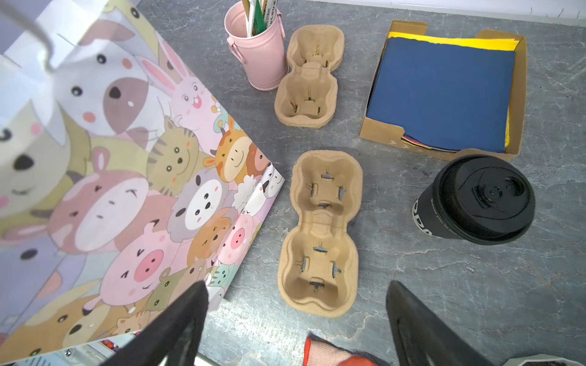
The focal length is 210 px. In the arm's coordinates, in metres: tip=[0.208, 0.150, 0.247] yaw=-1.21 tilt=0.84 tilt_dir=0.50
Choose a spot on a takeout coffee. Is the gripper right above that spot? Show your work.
Takeout coffee: pixel (476, 200)
Where the gripper would land: (317, 270)
Gap right in the picture ≈ 0.164 m
Gap up in the picture ≈ 0.064 m
Picture right, in the arm's axes = (cos(yaw), sin(yaw)) = (cos(-1.21), sin(-1.21)) = (0.353, -0.936)
Picture up, in the arm's axes = (-sin(yaw), cos(yaw)) = (0.936, 0.353)
Move = gap right · picture right + gap up · picture up = 0.164 · (0.353, -0.936) + 0.064 · (0.936, 0.353) = (0.118, -0.131) m
New position = tip + move = (0.208, 0.150) + (0.118, -0.131) = (0.326, 0.019) m
Distance to move = √(0.118² + (-0.131)²) = 0.176 m
Lined up (within 0.02 m)? 0.176 ≥ 0.02, so no
